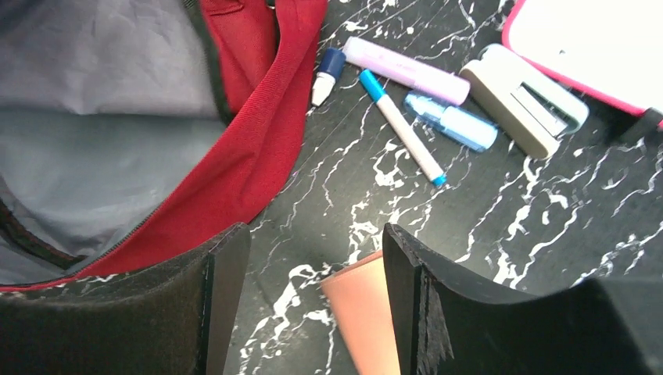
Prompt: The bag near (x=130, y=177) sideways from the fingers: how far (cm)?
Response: Left by 15.7 cm

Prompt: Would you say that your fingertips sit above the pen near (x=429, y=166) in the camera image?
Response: No

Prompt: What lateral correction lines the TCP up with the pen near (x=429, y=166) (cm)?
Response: Right by 9.4 cm

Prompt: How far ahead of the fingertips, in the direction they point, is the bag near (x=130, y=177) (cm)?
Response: 10.7 cm

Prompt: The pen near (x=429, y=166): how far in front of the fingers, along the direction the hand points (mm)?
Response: 121 mm

